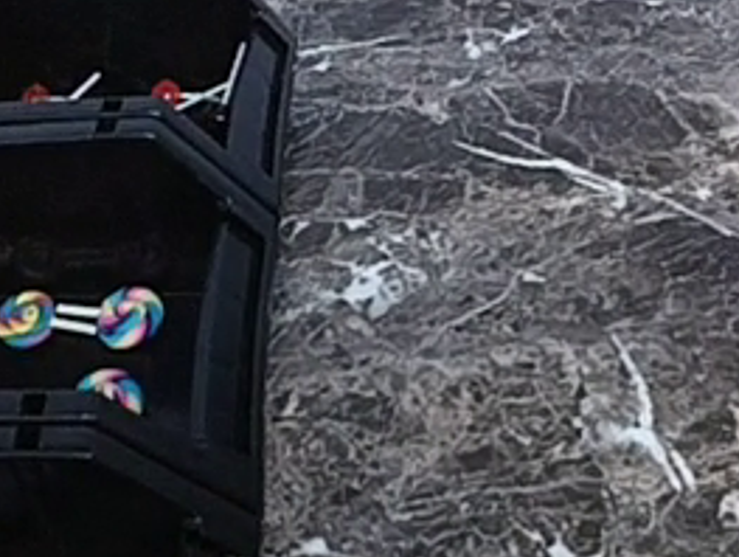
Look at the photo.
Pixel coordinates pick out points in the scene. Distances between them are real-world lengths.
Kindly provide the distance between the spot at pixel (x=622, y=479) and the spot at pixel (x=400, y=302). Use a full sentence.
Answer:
In the real scene, the spot at pixel (x=622, y=479) and the spot at pixel (x=400, y=302) are separated by 10.9 centimeters, point to point.
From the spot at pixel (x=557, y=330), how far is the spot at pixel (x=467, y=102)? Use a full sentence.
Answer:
The actual distance between the spot at pixel (x=557, y=330) and the spot at pixel (x=467, y=102) is close to 14.2 centimeters.
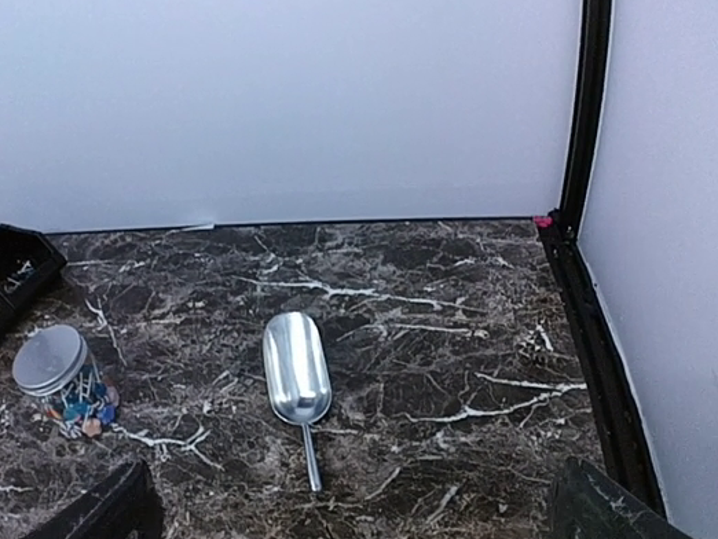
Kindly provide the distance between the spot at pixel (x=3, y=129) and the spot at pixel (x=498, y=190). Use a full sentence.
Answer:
In the real scene, the spot at pixel (x=3, y=129) and the spot at pixel (x=498, y=190) are separated by 86.2 centimeters, point to point.
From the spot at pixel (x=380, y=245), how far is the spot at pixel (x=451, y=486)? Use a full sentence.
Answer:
The actual distance between the spot at pixel (x=380, y=245) and the spot at pixel (x=451, y=486) is close to 35.2 centimeters.
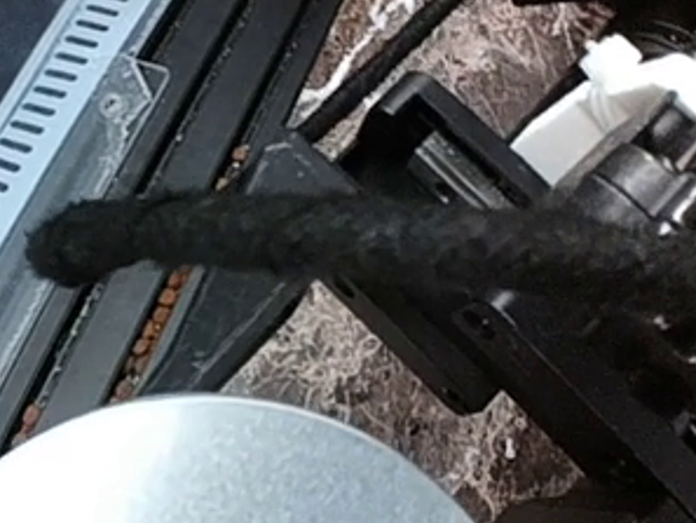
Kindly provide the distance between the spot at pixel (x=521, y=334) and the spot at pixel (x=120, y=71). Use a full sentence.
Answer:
In the real scene, the spot at pixel (x=521, y=334) and the spot at pixel (x=120, y=71) are separated by 27.6 centimeters, point to point.
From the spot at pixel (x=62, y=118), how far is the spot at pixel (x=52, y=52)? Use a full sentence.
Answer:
The actual distance between the spot at pixel (x=62, y=118) and the spot at pixel (x=52, y=52) is close to 4.1 centimeters.
